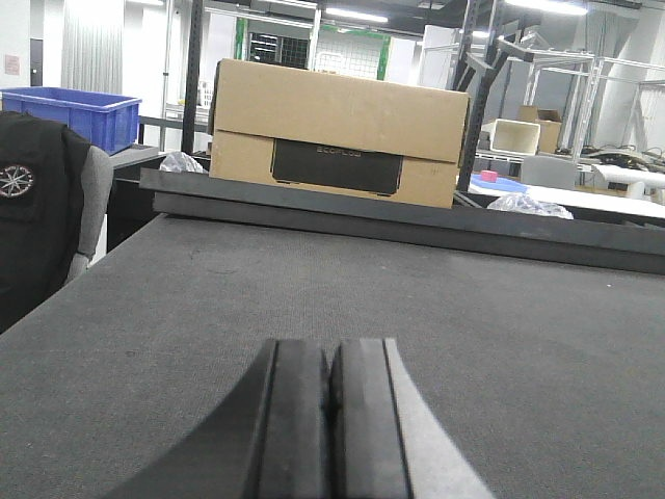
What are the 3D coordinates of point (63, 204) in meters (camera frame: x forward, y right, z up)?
(1.008, -0.499, 0.044)

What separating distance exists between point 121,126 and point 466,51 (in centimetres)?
109.9

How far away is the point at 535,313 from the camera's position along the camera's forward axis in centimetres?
69.0

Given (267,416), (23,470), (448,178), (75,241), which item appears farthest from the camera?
(75,241)

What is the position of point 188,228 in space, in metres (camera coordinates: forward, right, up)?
(0.873, -0.224, -0.002)

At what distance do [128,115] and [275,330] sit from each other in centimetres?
121.5

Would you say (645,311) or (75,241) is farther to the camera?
(75,241)

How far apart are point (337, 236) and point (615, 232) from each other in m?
0.512

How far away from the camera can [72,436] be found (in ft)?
1.175

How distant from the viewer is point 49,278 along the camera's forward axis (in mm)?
976

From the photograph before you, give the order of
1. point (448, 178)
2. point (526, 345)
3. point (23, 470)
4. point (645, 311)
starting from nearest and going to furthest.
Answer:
point (23, 470), point (526, 345), point (645, 311), point (448, 178)

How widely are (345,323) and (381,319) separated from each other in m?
0.049

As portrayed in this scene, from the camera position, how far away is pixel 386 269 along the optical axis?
0.786m

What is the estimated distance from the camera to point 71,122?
135.5 centimetres

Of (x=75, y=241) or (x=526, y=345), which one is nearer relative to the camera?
(x=526, y=345)

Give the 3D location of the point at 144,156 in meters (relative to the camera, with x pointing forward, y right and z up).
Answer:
(1.570, -0.534, 0.215)

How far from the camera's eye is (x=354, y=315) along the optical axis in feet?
1.987

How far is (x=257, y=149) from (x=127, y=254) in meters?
0.306

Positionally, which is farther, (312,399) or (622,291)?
(622,291)

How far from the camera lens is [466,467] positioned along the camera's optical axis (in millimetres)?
76

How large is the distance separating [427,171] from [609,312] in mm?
371

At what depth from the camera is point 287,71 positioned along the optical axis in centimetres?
93.8

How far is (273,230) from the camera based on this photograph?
918mm
